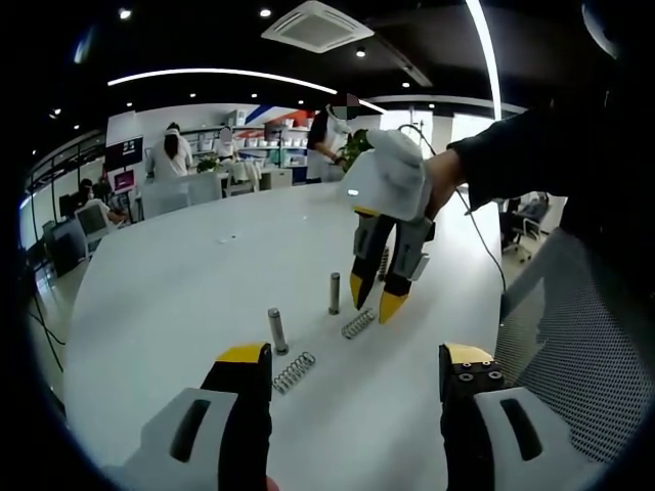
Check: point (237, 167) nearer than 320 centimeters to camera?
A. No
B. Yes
B
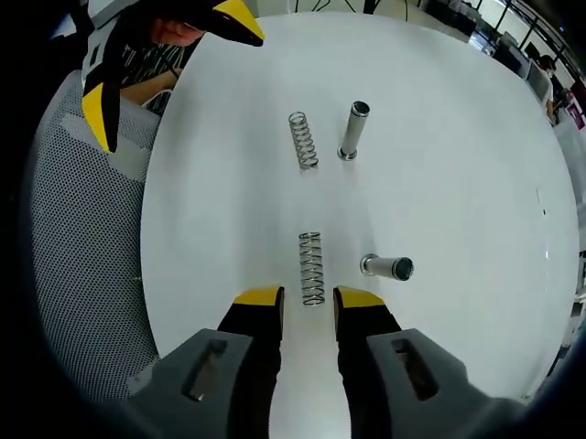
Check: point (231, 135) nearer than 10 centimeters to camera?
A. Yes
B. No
B
